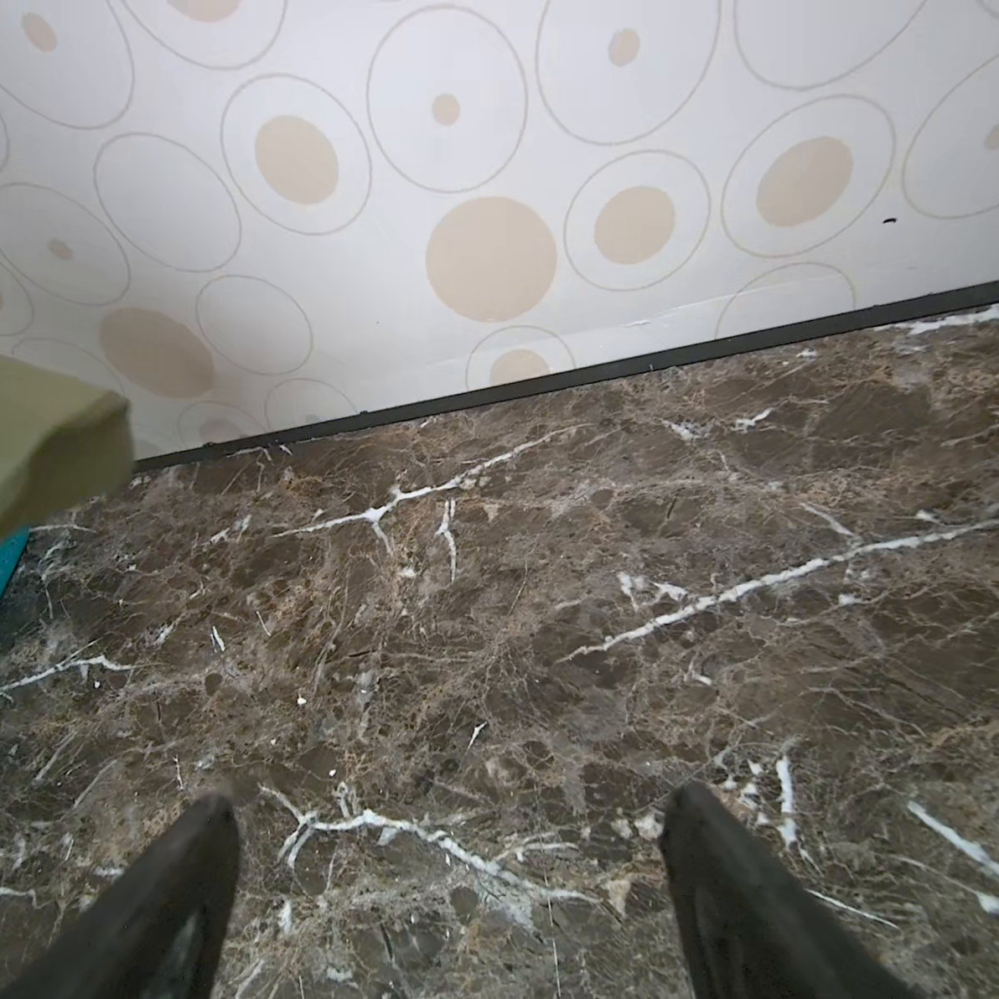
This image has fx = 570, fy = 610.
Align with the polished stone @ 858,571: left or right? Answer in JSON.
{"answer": "right"}

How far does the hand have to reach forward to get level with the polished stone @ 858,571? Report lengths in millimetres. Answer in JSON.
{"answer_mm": 220}

